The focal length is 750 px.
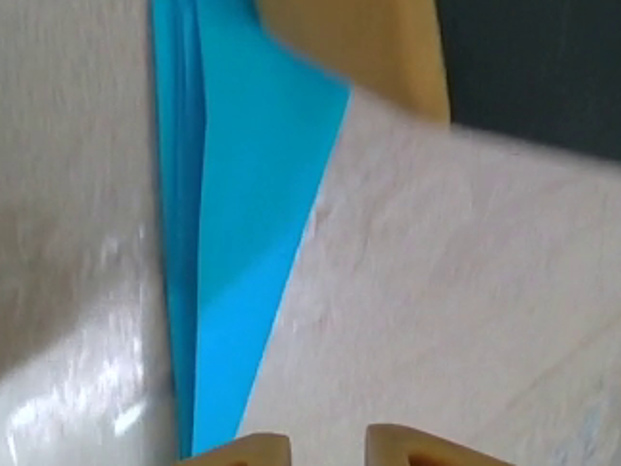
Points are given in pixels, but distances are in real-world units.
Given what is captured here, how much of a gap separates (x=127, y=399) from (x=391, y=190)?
2.49 inches

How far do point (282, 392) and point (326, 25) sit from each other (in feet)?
0.233

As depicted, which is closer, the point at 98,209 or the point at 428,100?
the point at 428,100

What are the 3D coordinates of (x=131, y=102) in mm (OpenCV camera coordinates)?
(-27, -20, 114)

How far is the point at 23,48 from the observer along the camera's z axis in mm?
103

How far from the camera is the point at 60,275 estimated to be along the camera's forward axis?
11.3cm

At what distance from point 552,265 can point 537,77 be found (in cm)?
10.6

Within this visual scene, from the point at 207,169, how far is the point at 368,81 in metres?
0.036

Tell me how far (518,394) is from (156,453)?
9.6 cm

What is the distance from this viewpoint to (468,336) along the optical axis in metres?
0.171

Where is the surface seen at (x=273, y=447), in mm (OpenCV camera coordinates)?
(-4, 24, 86)

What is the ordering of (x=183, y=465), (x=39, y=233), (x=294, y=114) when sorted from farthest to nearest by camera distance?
(x=294, y=114) > (x=39, y=233) > (x=183, y=465)

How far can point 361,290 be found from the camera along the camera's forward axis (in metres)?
0.149

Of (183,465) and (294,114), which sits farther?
(294,114)

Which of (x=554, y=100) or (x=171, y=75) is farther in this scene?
(x=171, y=75)

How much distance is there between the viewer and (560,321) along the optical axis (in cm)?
19.1

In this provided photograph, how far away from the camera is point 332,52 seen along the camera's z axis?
0.103 metres

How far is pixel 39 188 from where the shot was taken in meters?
0.108

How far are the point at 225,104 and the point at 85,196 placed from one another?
2.7cm

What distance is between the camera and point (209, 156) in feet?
0.401

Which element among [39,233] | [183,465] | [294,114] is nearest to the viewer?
[183,465]

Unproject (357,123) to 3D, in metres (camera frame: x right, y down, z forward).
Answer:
(0.009, -0.021, 0.140)

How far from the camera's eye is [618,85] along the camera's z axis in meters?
0.085
